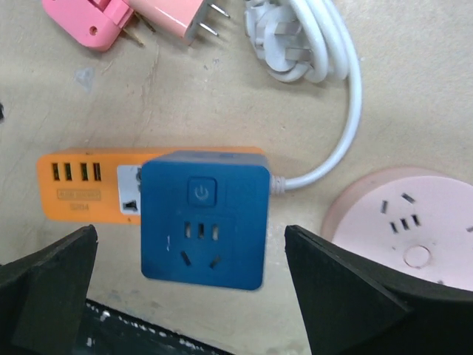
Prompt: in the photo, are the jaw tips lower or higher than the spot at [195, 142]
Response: lower

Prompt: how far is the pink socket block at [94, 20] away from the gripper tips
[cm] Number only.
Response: 16.1

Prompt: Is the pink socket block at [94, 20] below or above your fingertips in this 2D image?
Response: above

